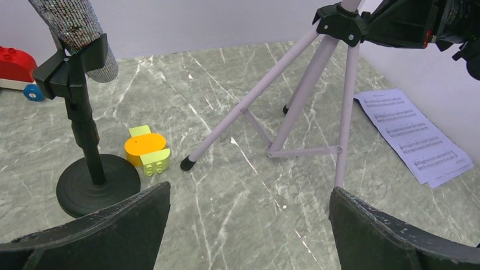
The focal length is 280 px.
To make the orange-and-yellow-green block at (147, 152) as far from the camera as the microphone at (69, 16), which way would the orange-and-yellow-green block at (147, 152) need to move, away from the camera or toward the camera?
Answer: Toward the camera
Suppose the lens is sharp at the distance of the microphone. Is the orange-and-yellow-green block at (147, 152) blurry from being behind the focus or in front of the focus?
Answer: Behind the focus
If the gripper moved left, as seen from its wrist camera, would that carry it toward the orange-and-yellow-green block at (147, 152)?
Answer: Yes
